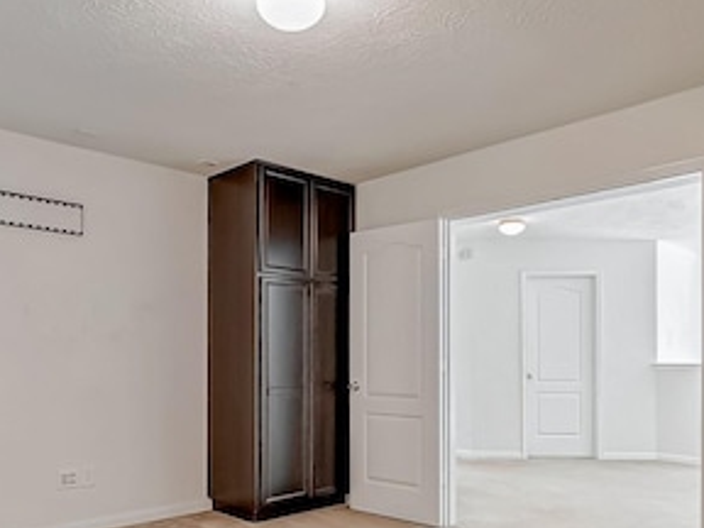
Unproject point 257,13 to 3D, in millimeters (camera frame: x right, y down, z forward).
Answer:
(-366, -936, 2727)

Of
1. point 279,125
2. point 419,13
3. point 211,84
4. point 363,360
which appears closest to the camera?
point 419,13

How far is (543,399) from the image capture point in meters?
7.89

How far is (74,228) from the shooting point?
4283 millimetres

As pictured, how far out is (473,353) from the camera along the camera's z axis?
808 cm

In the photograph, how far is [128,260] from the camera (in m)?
4.54

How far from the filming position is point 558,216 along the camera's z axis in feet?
23.0

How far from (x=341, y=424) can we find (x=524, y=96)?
8.60 ft

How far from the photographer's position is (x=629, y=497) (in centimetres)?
541

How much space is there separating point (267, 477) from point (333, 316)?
4.25 feet

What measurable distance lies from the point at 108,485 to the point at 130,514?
0.86ft

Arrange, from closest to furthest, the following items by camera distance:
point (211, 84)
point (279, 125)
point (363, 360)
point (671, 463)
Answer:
point (211, 84) < point (279, 125) < point (363, 360) < point (671, 463)

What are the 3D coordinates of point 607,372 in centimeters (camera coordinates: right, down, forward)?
(297, 130, 787)

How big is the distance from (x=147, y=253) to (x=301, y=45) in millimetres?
2220

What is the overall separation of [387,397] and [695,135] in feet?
7.95

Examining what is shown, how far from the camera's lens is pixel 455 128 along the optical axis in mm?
4047

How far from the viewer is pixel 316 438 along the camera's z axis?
15.7ft

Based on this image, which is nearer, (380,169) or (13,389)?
(13,389)

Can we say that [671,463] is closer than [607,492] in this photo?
No

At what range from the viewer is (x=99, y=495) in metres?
4.16

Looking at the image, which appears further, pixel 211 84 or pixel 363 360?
pixel 363 360

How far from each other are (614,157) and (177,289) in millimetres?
2929

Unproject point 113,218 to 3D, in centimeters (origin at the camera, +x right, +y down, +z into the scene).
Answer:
(-158, -28, 450)
